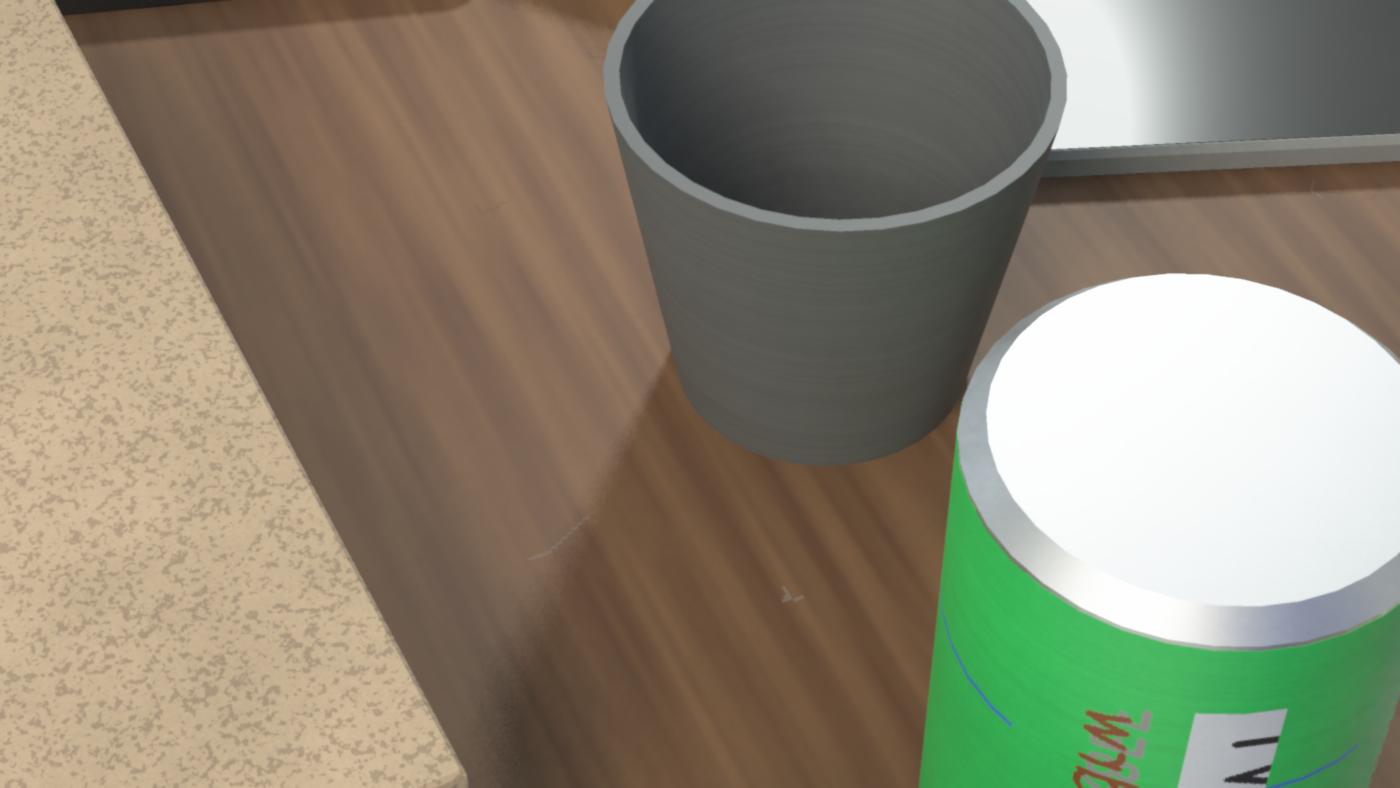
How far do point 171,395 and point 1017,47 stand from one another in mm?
175

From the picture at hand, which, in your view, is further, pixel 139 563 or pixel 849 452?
pixel 849 452

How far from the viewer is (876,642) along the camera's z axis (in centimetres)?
48.8

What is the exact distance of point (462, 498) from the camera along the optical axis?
0.51m

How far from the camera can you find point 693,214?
46.5 centimetres

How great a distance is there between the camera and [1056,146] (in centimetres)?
57.3

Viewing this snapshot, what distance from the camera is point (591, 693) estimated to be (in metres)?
0.48

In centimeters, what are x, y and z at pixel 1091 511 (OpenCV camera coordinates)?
(5.6, 1.7, 36.6)

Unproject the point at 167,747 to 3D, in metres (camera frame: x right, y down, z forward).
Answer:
(-0.085, 0.056, 0.408)

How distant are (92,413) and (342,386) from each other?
8.5 cm

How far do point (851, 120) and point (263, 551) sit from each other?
168 millimetres

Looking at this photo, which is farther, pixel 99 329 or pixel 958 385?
pixel 958 385

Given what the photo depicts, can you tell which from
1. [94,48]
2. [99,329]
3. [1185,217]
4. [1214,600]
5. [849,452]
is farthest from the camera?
[94,48]

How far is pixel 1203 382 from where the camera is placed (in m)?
0.38

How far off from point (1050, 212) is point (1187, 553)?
0.22 meters

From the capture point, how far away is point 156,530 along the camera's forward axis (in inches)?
17.26

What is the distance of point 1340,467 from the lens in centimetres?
37.2

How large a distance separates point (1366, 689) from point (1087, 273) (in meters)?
0.20

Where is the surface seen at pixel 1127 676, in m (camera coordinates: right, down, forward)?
(0.061, 0.040, 0.364)

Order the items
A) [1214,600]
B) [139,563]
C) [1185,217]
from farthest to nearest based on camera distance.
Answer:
[1185,217] > [139,563] > [1214,600]

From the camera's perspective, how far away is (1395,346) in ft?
1.78
